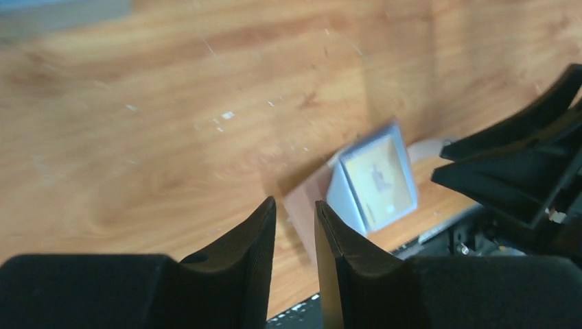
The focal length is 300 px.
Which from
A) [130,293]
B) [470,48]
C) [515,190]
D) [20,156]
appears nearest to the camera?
[130,293]

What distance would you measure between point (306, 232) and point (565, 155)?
20.2cm

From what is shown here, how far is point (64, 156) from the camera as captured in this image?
0.20m

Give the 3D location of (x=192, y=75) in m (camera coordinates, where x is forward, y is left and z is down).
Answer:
(0.225, 0.079, -0.071)

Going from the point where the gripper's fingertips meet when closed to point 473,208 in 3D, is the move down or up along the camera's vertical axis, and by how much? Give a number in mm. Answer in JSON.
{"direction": "down", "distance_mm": 38}

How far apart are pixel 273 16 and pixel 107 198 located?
192mm

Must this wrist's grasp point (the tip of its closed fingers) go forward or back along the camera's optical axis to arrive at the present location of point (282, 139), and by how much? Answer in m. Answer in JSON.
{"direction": "forward", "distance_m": 0.118}

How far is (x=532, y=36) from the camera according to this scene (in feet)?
1.26

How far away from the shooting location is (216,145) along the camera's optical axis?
0.24m

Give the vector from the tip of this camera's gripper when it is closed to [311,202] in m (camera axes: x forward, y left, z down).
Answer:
(0.124, -0.015, 0.014)

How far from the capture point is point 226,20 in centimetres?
22.7

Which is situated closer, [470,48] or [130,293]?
[130,293]

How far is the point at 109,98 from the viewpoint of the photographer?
8.10 inches

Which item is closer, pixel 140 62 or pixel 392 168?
pixel 140 62

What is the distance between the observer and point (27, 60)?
18.4 cm

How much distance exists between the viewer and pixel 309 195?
0.27m

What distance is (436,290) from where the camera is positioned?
0.03m

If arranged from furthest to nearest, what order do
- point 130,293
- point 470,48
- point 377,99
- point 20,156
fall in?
point 470,48, point 377,99, point 20,156, point 130,293

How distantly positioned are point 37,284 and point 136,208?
22.0 centimetres

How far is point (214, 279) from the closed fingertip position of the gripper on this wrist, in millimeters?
107

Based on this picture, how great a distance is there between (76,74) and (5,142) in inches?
2.42

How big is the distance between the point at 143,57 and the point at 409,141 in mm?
271

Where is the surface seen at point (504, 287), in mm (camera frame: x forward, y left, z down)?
(32, -22, 13)

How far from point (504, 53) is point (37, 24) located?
18.27 inches

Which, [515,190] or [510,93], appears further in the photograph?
[510,93]

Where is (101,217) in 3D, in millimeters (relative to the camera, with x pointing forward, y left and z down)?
(220, 146, 37)

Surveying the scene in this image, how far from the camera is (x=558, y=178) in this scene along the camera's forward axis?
0.20m
